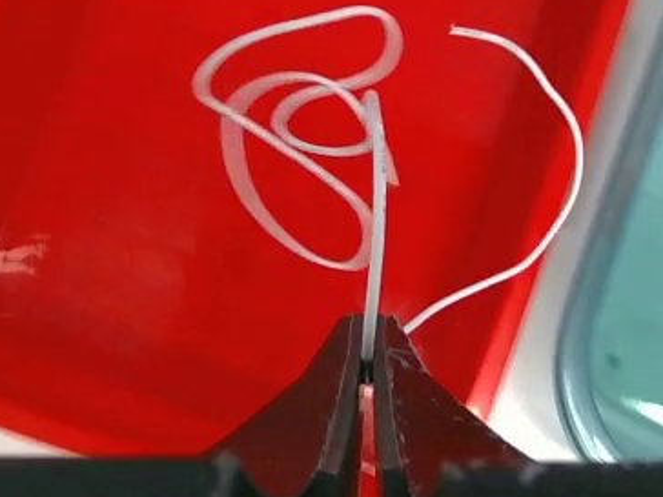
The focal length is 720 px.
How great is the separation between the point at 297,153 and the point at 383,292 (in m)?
0.090

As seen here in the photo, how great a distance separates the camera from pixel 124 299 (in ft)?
1.304

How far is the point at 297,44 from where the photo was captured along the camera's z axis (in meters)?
0.401

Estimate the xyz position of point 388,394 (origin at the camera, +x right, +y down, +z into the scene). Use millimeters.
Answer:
(7, 20, 98)

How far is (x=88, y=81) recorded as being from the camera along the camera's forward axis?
15.85 inches

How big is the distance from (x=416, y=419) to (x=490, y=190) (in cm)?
31.3

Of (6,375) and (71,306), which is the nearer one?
(6,375)

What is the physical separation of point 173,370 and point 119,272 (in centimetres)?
6.2

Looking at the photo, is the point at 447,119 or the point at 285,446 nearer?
the point at 285,446

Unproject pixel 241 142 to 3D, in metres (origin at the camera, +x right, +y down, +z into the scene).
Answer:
(-0.052, -0.058, 0.400)

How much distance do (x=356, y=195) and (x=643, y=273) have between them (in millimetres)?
172

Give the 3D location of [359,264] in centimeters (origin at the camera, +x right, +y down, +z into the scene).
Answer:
(1.3, 1.0, 39.5)

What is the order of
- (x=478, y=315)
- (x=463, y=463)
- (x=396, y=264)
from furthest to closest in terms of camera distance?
(x=396, y=264), (x=478, y=315), (x=463, y=463)

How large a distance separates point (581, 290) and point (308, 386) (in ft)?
0.965

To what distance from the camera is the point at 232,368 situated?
394 millimetres

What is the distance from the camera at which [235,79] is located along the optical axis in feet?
1.316

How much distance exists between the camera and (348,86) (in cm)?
39.9

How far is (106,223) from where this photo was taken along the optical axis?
400 millimetres

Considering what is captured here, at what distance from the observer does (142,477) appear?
0.033 m

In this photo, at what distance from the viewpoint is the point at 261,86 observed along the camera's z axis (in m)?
0.401

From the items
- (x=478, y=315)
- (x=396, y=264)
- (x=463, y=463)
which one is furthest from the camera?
(x=396, y=264)

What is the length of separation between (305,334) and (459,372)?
0.304ft

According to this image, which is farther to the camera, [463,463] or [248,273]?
[248,273]
